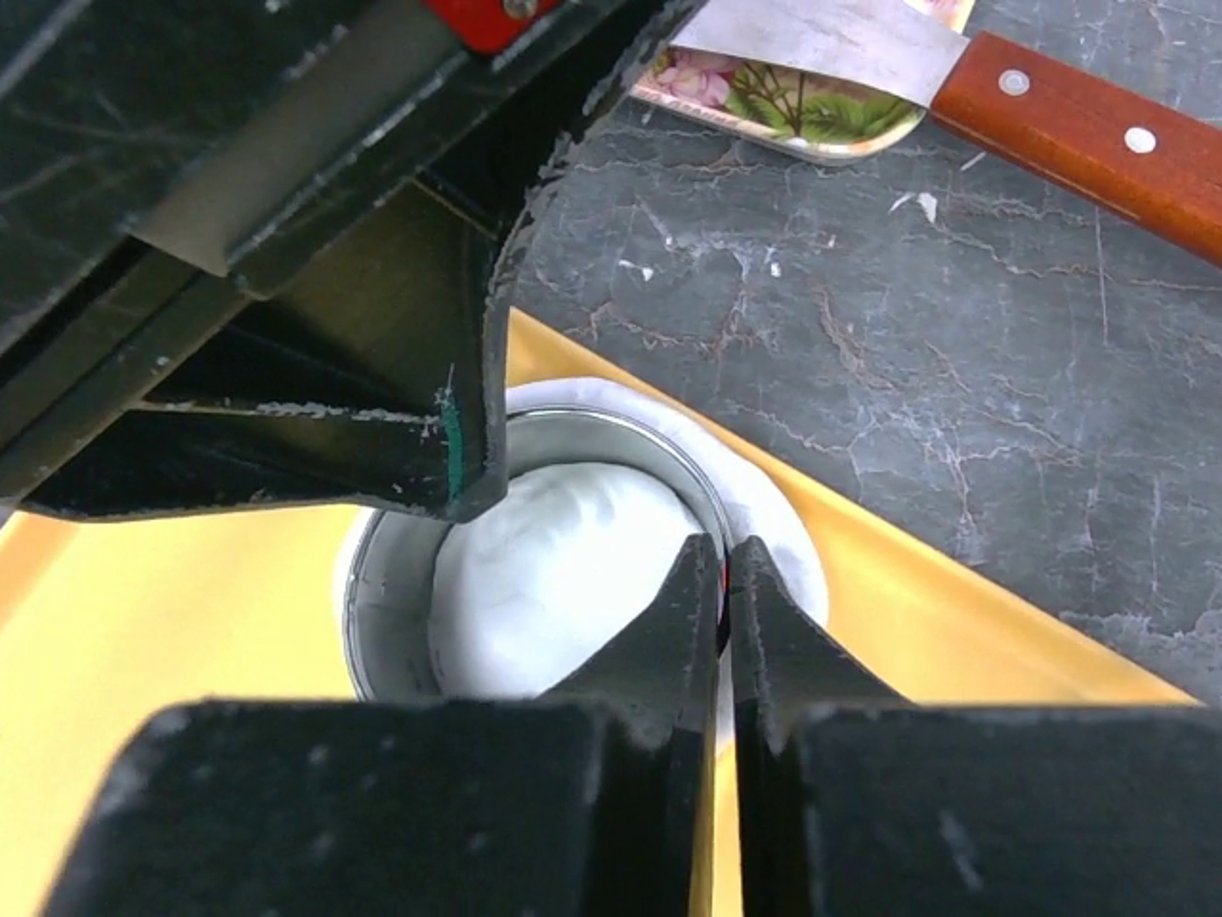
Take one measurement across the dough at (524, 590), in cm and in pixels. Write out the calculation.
Actual size ≈ 5.9 cm
Edges: (436, 666), (653, 480)
Size in the image = √((653 - 436)² + (666 - 480)²) = 286 px
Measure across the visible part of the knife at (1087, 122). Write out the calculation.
Actual size ≈ 2.5 cm
Edges: (1061, 185), (1105, 81)
Size in the image = √((1105 - 1061)² + (185 - 81)²) = 113 px
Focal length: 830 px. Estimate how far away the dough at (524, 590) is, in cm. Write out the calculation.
Depth = focal length × actual size / size in the image = 830 × 5.9 / 286 = 17.1 cm
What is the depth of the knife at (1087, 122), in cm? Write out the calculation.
Depth = focal length × actual size / size in the image = 830 × 2.5 / 113 = 18.4 cm
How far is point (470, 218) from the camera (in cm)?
8.9
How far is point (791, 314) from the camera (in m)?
0.200
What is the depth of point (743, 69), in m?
0.210
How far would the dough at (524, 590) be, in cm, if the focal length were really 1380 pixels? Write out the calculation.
Depth = focal length × actual size / size in the image = 1380 × 5.9 / 286 = 28.5 cm
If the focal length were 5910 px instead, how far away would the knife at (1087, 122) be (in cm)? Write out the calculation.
Depth = focal length × actual size / size in the image = 5910 × 2.5 / 113 = 130.8 cm
